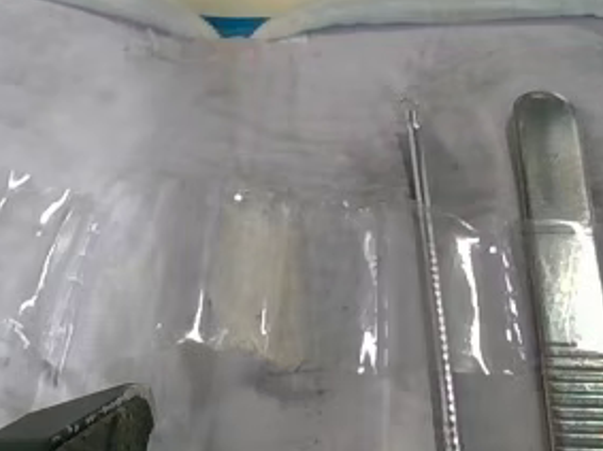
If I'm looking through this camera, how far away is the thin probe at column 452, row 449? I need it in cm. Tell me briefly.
Around 10.4 centimetres.
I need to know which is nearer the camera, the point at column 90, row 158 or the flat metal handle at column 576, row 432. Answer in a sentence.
It's the flat metal handle at column 576, row 432.
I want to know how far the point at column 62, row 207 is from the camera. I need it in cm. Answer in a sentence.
I'd estimate 14.6 centimetres.
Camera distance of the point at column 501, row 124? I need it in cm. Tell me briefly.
Maybe 15.3 centimetres.
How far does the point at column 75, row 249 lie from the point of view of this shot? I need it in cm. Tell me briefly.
13.8 centimetres from the camera.
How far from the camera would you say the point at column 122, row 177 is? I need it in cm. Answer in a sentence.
I'd estimate 15.1 centimetres.
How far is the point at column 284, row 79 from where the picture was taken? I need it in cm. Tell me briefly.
17.0 centimetres, roughly.
